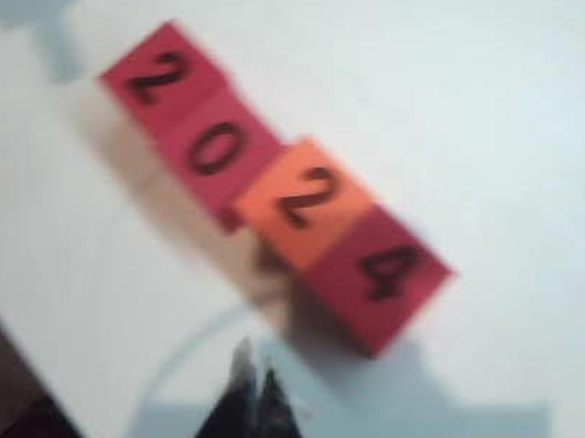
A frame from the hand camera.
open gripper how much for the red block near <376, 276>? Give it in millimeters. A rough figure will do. approx. 49mm
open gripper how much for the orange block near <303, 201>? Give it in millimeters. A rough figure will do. approx. 49mm
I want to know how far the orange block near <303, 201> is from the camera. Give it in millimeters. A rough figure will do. approx. 309mm
